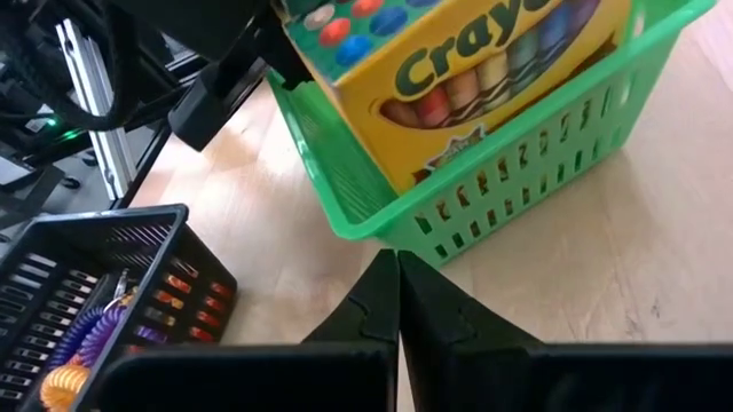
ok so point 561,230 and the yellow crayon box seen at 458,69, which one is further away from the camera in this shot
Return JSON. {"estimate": "point 561,230"}
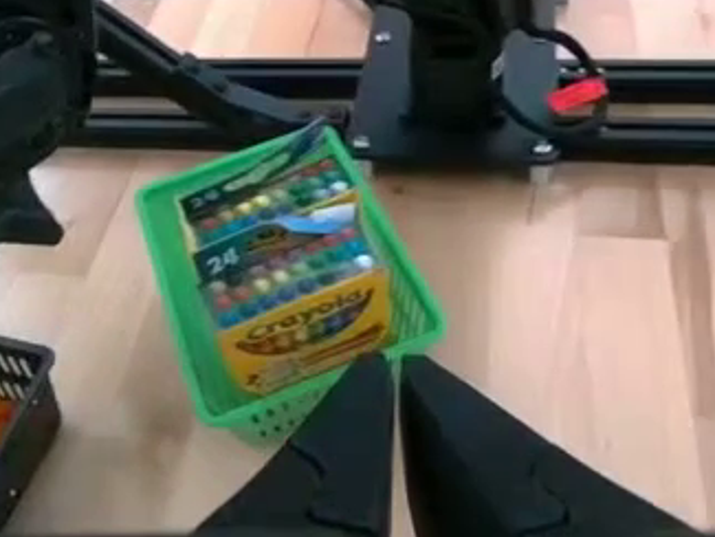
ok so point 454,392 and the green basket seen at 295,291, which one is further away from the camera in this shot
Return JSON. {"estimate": "green basket seen at 295,291"}
